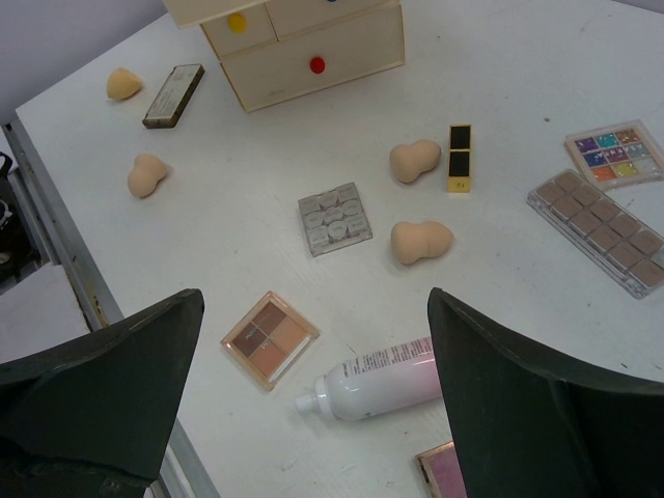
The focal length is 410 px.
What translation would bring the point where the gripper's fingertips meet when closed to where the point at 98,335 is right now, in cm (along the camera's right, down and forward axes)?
(-5.1, 0.3, -5.1)

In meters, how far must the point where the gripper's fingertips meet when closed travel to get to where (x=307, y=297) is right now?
0.245

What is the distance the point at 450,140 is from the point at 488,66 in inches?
6.06

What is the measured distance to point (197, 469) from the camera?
333mm

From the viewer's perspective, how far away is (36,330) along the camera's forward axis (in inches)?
17.54

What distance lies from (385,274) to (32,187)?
1.795 ft

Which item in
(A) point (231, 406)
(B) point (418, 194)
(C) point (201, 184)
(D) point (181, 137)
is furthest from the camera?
(D) point (181, 137)

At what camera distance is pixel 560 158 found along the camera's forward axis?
16.09 inches

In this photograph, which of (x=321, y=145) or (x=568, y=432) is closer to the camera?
(x=568, y=432)

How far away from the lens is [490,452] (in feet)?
0.312

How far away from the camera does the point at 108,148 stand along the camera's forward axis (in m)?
0.592

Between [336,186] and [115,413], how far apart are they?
15.20 inches

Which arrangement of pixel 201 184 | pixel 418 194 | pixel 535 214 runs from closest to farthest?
pixel 535 214
pixel 418 194
pixel 201 184

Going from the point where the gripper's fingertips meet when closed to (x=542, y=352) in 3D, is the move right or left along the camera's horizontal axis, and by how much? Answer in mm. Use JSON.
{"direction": "right", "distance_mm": 53}

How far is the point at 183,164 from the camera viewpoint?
535 millimetres

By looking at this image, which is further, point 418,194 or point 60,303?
point 60,303

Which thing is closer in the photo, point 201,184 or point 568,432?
point 568,432

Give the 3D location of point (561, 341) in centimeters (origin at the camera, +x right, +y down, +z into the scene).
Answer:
(18.3, 6.9, 32.1)

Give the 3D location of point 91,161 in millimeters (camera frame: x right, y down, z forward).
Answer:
(-350, -136, 585)

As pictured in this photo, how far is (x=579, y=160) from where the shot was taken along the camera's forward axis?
0.397 m

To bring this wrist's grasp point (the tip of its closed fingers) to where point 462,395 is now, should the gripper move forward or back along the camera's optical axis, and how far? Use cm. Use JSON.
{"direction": "back", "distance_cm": 3.4}

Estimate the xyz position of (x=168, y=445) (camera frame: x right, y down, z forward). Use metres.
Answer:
(-0.142, 0.165, 0.349)

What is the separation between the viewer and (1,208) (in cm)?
53.8

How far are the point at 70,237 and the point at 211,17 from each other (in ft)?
1.088

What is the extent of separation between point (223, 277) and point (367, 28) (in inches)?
13.22

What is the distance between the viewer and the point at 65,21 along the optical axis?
0.713 m

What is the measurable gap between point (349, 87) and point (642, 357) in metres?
0.436
